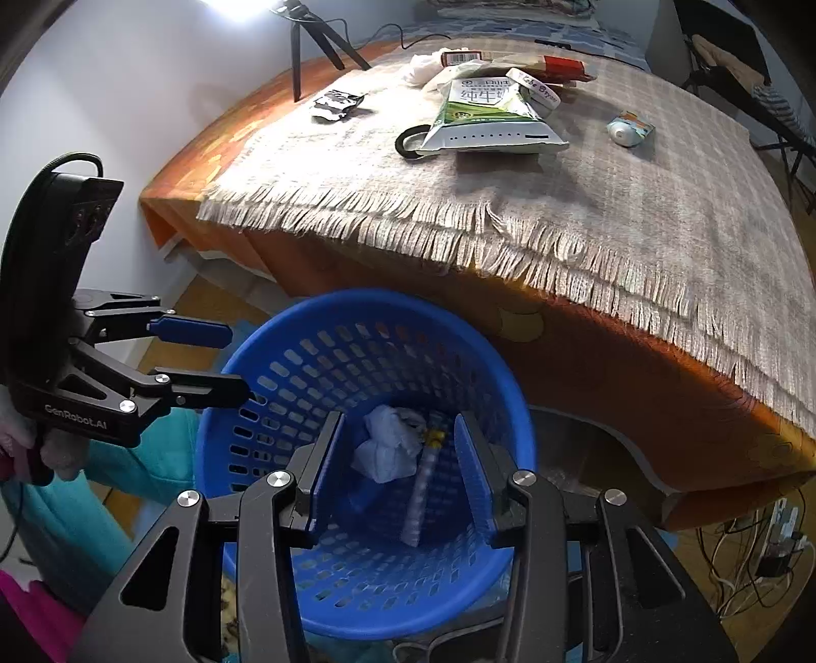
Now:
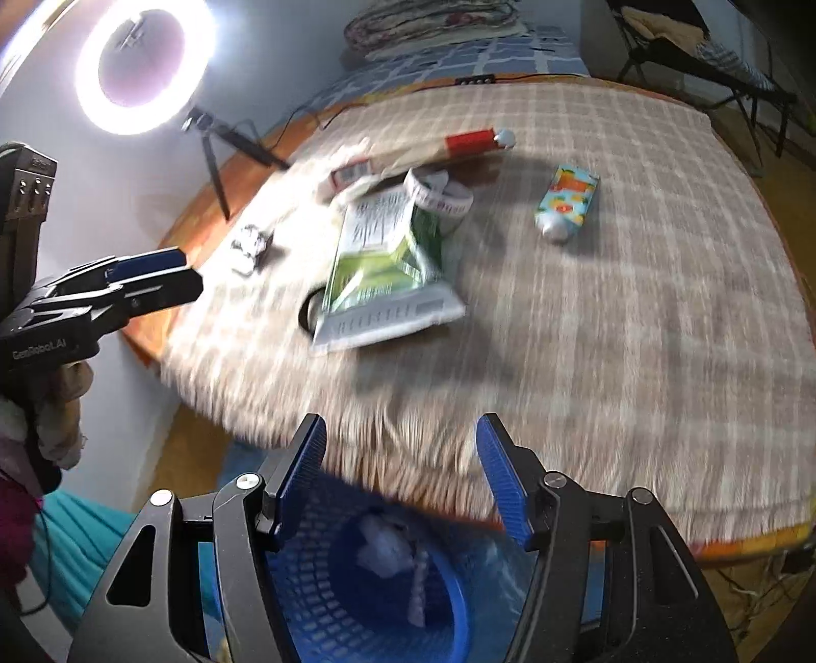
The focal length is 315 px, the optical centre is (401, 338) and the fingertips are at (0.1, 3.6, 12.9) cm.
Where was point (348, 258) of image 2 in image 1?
[457, 104]
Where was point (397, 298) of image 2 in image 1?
[511, 124]
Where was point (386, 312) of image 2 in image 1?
[498, 135]
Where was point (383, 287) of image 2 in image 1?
[496, 119]
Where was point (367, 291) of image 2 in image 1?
[481, 119]
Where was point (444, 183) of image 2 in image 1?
[541, 82]
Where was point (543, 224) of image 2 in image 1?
[616, 128]
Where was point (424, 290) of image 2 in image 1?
[536, 123]
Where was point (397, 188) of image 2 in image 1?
[499, 77]
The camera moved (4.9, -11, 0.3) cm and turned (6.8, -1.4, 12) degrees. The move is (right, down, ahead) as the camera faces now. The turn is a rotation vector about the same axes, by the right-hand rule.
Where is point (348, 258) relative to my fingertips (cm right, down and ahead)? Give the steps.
Same point in image 1: (457, 104)
Lens distortion: too large to triangulate
Estimated depth: about 20.9 cm
Right of the camera: about -3.7 cm
Down from the camera: about -5.5 cm
Offset = (right, down, depth) - fingertips = (-3.7, -5.5, 20.9) - (0.1, 3.6, 12.9) = (-3.8, -9.1, 8.0) cm
Is that point where the fingertips would close? no
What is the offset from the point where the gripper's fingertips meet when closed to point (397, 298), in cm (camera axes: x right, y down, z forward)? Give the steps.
Same point in image 1: (511, 124)
Lens distortion: too large to triangulate
Estimated depth: about 17.3 cm
Right of the camera = (x - centre x) * depth / focal length = (397 - 401) * 17.3 / 315 = -0.2 cm
Down from the camera = (y - centre y) * depth / focal length = (298 - 338) * 17.3 / 315 = -2.2 cm
Offset = (right, down, depth) - fingertips = (-0.2, -2.2, 17.3) - (0.1, 3.6, 12.9) = (-0.3, -5.8, 4.4) cm
Is that point where the fingertips would close? no
